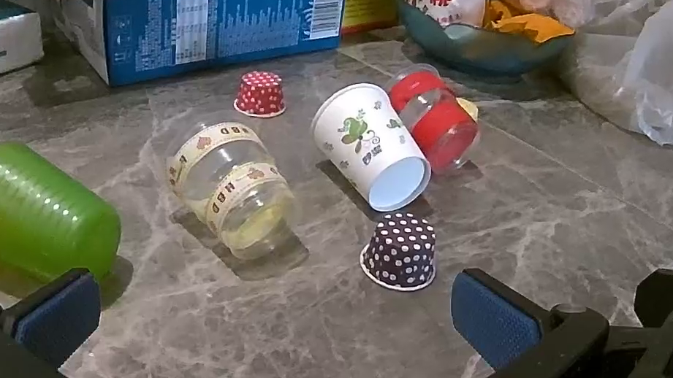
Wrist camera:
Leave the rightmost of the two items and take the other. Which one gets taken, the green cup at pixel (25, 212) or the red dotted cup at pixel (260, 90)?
The green cup
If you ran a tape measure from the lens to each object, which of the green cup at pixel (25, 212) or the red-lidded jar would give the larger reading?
The red-lidded jar
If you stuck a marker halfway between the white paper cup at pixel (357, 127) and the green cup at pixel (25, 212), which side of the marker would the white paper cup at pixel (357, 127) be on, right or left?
Right
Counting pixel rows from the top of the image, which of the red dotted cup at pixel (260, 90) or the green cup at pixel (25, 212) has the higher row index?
The green cup
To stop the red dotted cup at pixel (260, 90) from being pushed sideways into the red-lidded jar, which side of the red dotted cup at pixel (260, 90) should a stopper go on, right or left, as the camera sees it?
Right
